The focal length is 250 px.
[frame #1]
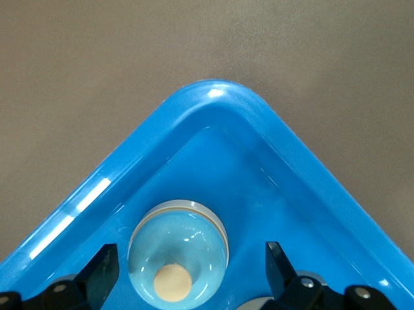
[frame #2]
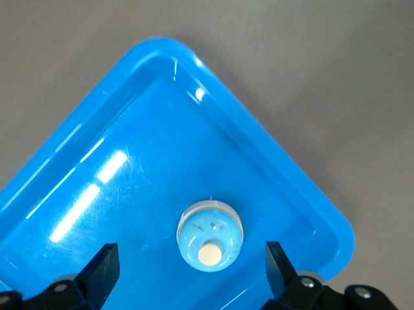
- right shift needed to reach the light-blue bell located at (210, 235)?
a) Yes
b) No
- a) Yes
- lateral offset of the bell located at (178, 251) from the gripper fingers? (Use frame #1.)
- Left 0.006m
